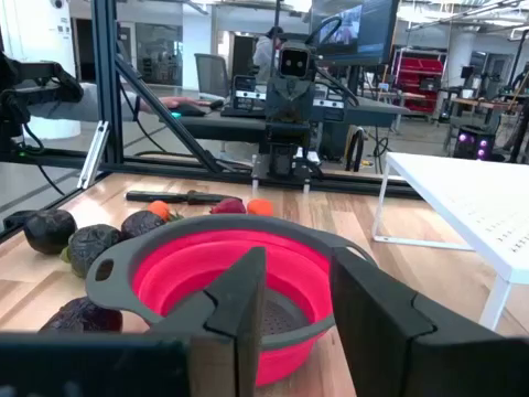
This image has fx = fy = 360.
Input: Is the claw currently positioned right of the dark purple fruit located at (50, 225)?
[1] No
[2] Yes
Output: [2] Yes
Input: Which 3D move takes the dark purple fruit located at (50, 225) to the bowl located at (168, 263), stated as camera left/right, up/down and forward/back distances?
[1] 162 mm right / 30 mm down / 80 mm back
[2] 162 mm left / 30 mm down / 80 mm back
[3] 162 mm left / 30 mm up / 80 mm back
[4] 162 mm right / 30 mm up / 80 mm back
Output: [1] 162 mm right / 30 mm down / 80 mm back
